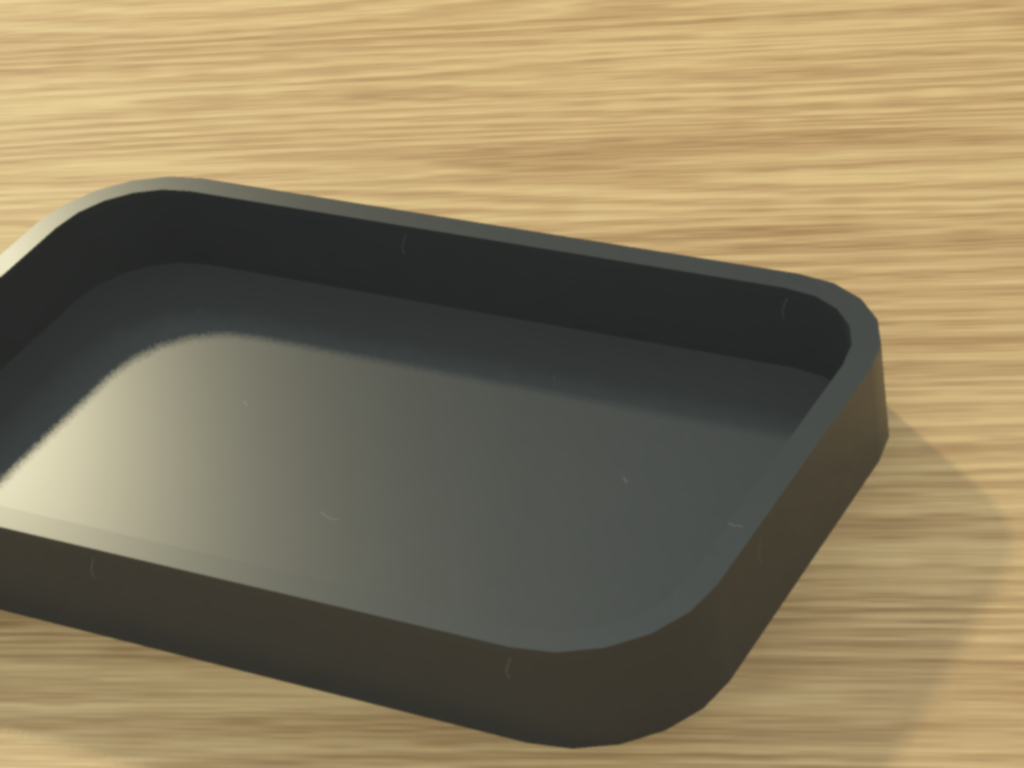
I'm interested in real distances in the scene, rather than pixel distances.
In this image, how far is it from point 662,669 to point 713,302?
0.424 feet

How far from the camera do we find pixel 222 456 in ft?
2.262

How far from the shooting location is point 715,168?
0.773m

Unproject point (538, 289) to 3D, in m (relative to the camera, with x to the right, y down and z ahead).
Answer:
(0.006, -0.023, 0.711)

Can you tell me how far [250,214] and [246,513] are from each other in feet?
0.346

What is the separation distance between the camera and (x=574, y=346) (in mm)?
707

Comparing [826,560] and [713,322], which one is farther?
[713,322]

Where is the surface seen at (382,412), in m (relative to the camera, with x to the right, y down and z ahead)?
(-0.031, 0.007, 0.695)

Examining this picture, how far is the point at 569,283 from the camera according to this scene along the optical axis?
2.314ft

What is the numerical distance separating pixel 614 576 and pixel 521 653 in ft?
0.182

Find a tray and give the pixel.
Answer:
(421, 451)

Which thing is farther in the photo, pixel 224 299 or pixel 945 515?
pixel 224 299

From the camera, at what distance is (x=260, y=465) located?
26.94 inches

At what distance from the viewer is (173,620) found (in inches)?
24.74

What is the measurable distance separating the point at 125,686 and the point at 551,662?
0.340 feet

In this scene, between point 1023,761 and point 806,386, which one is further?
point 806,386

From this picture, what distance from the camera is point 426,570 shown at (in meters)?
0.642

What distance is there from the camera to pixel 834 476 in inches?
24.95
